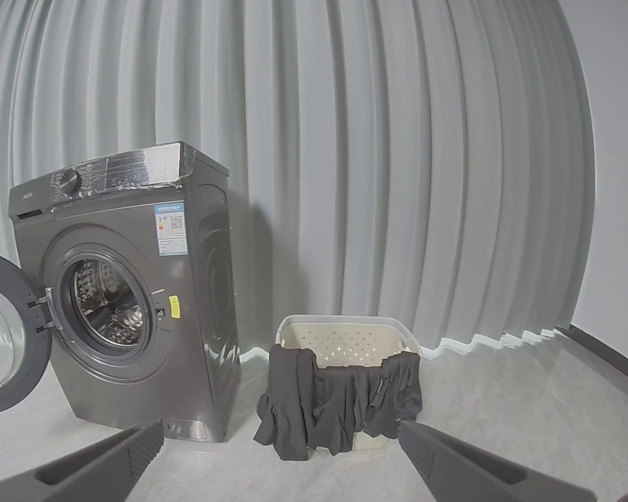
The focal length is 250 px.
<question>Does the spot at pixel (472, 403) or the spot at pixel (175, 380) sit farther from the camera?</question>
<answer>spot at pixel (472, 403)</answer>
<question>What's the distance to the spot at pixel (455, 381) from the camera position? Report lengths in centimeters. Just the number.</question>
<answer>98.5</answer>
<question>For this image, determine the depth of the spot at pixel (136, 104). Report lengths in centimeters. Just the number.</question>
<answer>87.6</answer>
<question>What's the camera depth reading for the spot at pixel (354, 214)? Report lengths in centimeters. Just the number.</question>
<answer>111.6</answer>
<question>At what distance from the camera does the spot at pixel (334, 359) appear? Report lengths in centimeters. Just the number.</question>
<answer>83.1</answer>
<question>Estimate how far from the lens the spot at pixel (367, 443) is. Report lengths in centimeters. Just the number.</question>
<answer>61.9</answer>
